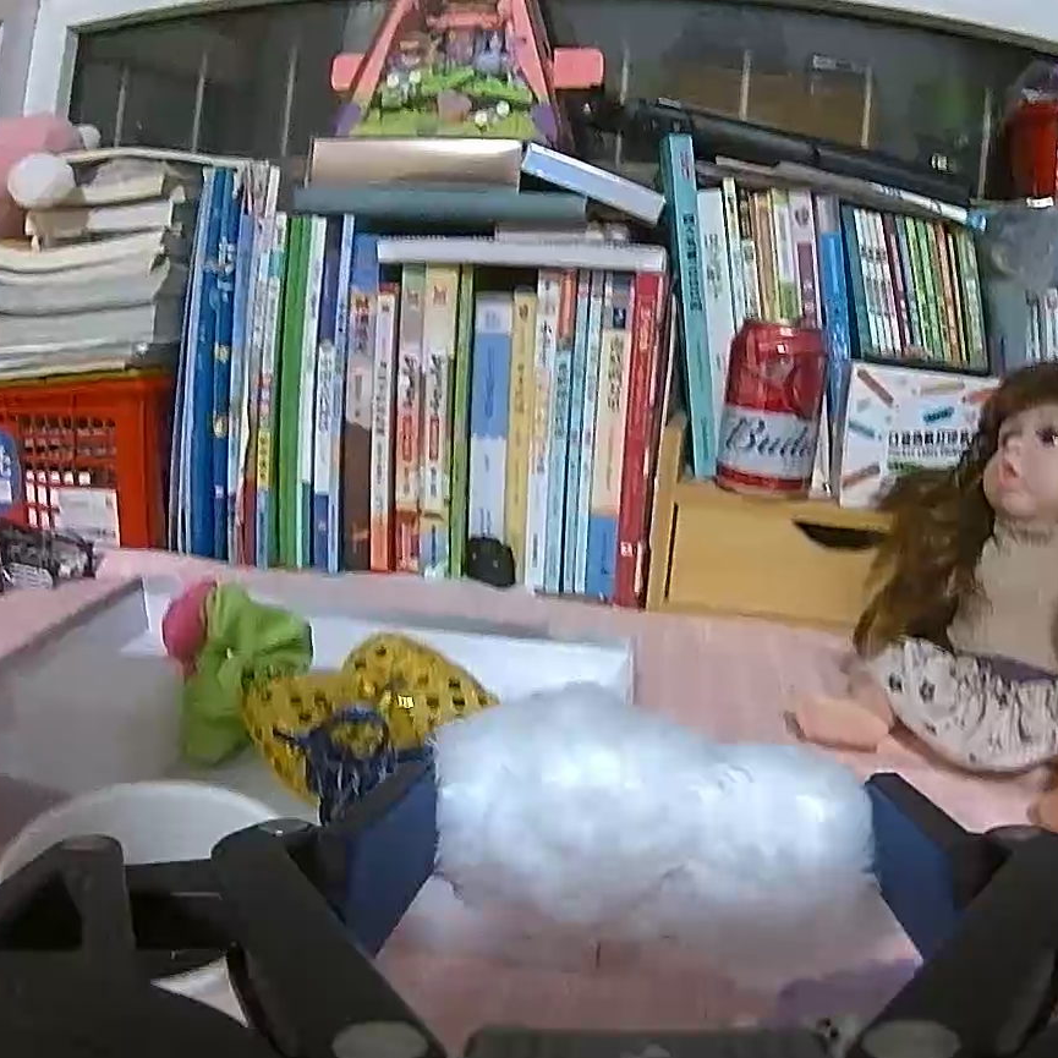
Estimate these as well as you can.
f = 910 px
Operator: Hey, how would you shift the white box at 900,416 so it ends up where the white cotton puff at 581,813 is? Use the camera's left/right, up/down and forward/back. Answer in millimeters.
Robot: left: 176, down: 134, back: 458
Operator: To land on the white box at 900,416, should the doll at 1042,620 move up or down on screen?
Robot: up
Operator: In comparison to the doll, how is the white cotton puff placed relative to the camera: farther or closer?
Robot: closer
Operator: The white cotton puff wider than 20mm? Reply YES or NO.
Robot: YES
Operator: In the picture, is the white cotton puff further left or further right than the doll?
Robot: left
